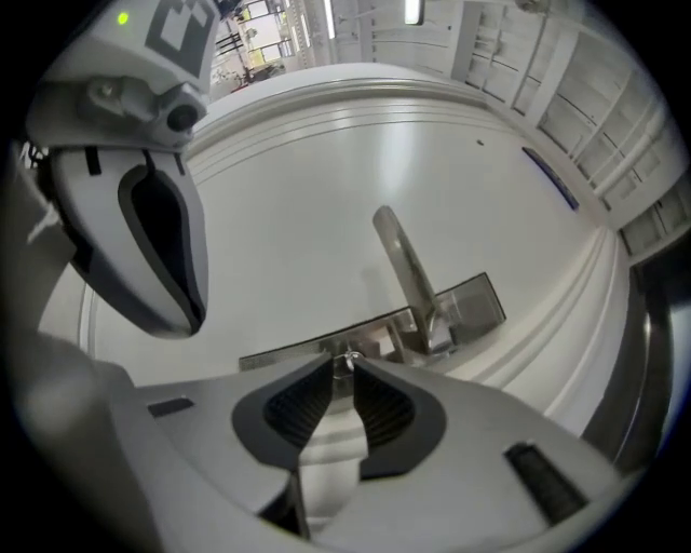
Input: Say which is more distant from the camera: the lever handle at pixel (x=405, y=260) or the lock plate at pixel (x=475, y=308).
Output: the lock plate
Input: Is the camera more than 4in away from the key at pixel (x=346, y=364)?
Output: yes
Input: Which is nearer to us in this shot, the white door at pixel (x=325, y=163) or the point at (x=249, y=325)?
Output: the point at (x=249, y=325)
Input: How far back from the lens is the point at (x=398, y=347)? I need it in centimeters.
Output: ~15cm
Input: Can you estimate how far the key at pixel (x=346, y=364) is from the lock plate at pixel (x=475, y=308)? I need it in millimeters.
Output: ~165mm
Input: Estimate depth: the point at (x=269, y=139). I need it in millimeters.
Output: ~337mm
